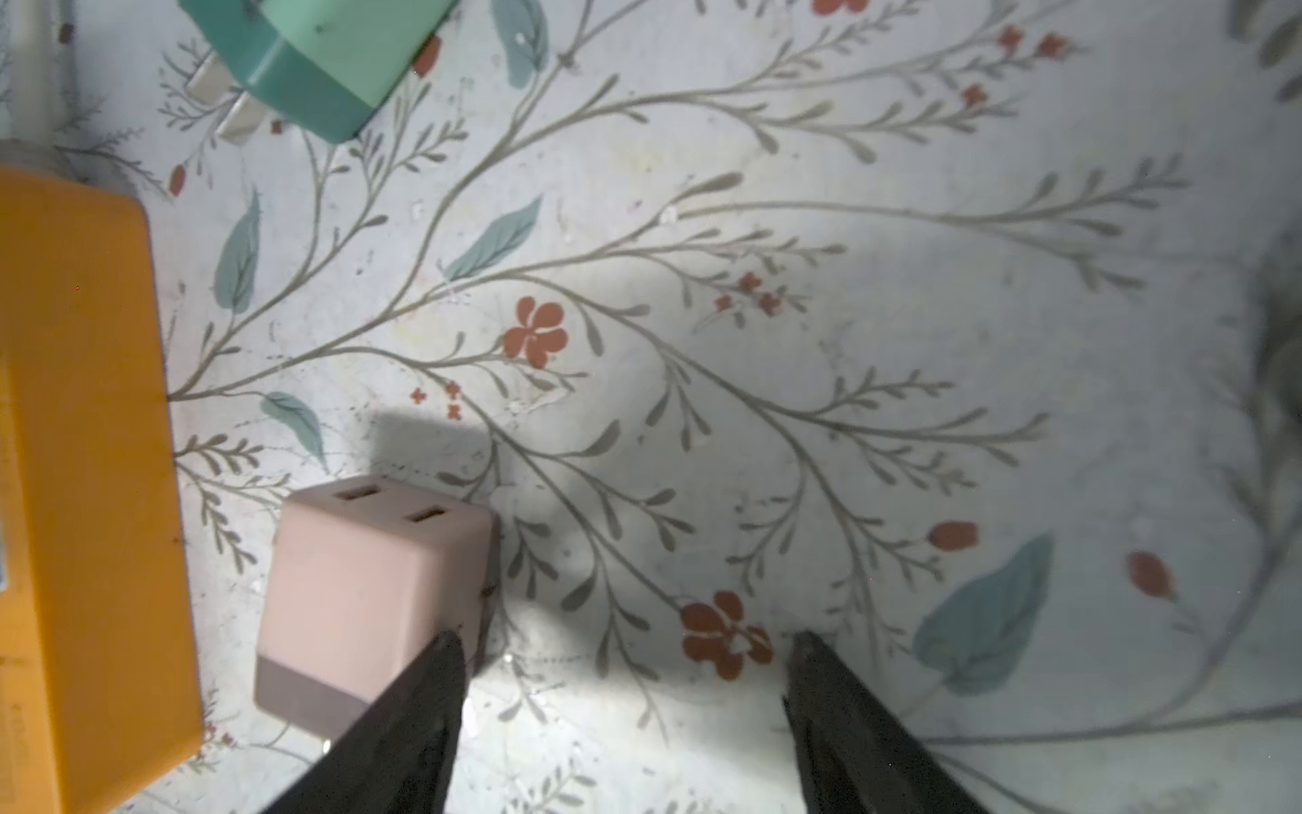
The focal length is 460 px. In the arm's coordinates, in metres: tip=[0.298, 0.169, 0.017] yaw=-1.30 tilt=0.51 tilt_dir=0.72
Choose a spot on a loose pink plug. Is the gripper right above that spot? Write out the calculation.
Loose pink plug: at (374, 585)
Where the gripper would land: (643, 636)
Gap right in the image: about -0.047 m
Gap up in the image: about 0.016 m
Image right, in the arm's axes = (cos(yaw), sin(yaw)) = (cos(-1.30), sin(-1.30)) = (0.267, -0.964)
Image up, in the arm's axes = (-sin(yaw), cos(yaw)) = (0.964, 0.267)
Move = gap right * image right + gap up * image up = -0.047 * (0.267, -0.964) + 0.016 * (0.964, 0.267) = (0.003, 0.050) m
New position = tip + move = (0.298, 0.169) + (0.003, 0.050) = (0.301, 0.219) m
Distance to move = sqrt(0.003^2 + 0.050^2) = 0.050 m
Lined up (within 0.02 m)? 0.050 >= 0.02, so no
